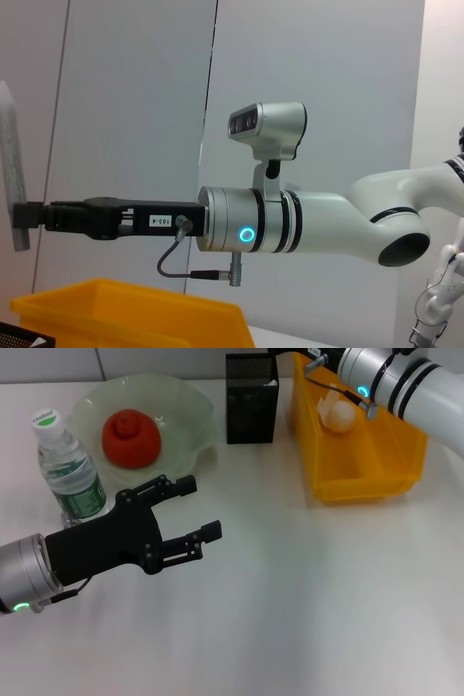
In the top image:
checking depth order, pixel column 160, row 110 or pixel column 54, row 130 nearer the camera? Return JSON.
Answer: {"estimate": "pixel column 54, row 130"}
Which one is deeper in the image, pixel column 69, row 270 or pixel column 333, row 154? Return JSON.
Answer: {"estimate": "pixel column 333, row 154"}
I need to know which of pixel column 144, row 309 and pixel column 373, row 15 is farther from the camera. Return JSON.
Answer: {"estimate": "pixel column 373, row 15"}
